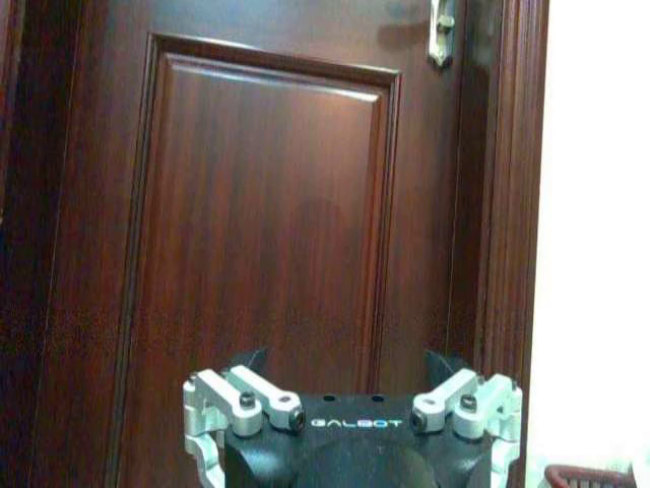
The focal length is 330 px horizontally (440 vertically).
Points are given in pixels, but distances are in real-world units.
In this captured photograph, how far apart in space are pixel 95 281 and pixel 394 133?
0.542 metres

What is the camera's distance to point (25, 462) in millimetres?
508

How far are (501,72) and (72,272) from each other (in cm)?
71.7

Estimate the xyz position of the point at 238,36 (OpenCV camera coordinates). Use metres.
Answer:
(-0.163, -0.278, 0.584)

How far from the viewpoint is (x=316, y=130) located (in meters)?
0.588

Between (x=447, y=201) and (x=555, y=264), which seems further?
(x=447, y=201)

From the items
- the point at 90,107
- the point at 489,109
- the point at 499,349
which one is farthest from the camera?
the point at 90,107

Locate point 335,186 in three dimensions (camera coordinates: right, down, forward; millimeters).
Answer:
(9, -79, 586)

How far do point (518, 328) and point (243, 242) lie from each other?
438 mm

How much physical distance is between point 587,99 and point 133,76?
737mm

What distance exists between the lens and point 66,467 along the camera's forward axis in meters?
0.533

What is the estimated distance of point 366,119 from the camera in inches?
23.38

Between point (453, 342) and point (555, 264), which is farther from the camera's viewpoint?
point (453, 342)

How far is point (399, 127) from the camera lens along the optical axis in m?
0.595

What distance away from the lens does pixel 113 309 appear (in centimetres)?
54.9

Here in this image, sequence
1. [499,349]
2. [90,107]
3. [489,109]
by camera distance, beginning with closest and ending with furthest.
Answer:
[499,349] → [489,109] → [90,107]

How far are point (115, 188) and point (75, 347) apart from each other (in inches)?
8.03

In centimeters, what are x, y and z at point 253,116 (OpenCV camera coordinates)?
(-13.5, -17.1, 58.2)

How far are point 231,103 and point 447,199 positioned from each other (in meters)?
0.403

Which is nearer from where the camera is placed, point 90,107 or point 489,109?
point 489,109

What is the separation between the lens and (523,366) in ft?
1.520

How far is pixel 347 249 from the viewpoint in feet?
1.912

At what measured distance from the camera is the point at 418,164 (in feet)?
1.950
